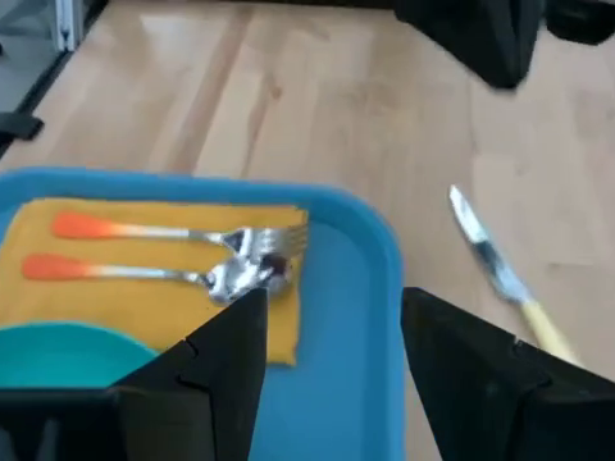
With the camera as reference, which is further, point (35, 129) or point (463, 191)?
point (35, 129)

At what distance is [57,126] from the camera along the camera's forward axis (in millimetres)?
385

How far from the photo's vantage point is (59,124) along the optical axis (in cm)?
38.6

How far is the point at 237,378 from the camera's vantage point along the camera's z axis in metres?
0.072

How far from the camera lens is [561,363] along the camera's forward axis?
6.7cm

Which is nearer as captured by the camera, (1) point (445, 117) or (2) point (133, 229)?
(2) point (133, 229)

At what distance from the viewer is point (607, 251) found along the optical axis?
306 millimetres

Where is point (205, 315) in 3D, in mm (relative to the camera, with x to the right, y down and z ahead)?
(-68, 57, 274)

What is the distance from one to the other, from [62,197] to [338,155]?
9.02 inches

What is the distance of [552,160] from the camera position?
352 mm

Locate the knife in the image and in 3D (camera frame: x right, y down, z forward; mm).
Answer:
(505, 274), at (140, 31, 298)

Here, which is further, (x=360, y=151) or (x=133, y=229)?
(x=360, y=151)

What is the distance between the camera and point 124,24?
46.8 centimetres

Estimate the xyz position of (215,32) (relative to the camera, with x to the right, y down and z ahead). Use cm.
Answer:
(-10.2, -22.0, 45.6)

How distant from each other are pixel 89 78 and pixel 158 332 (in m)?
0.302

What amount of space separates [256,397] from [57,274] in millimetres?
262

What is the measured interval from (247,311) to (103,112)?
0.383m

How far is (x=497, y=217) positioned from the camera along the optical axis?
0.323 m
